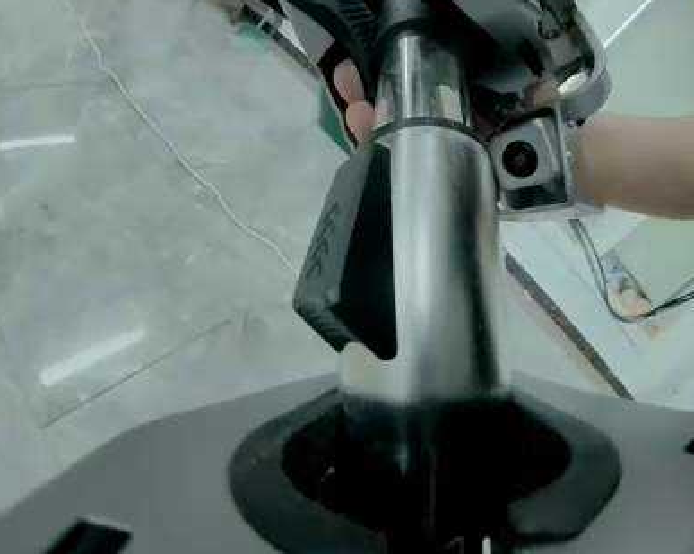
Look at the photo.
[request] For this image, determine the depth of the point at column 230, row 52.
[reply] 1211 mm
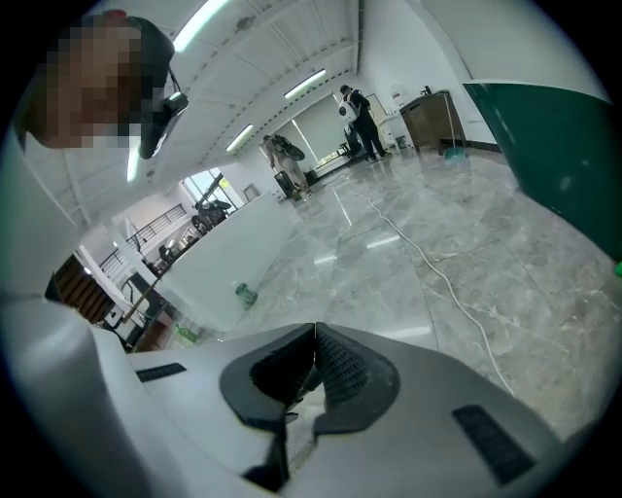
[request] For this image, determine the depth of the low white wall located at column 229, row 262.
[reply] 1023 mm
